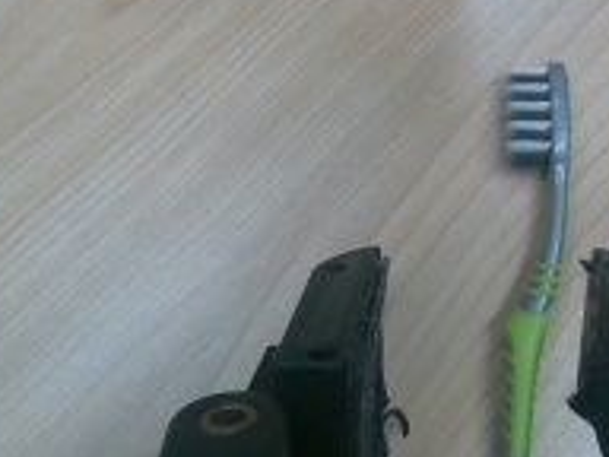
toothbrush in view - yes
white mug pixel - no white mug in this image
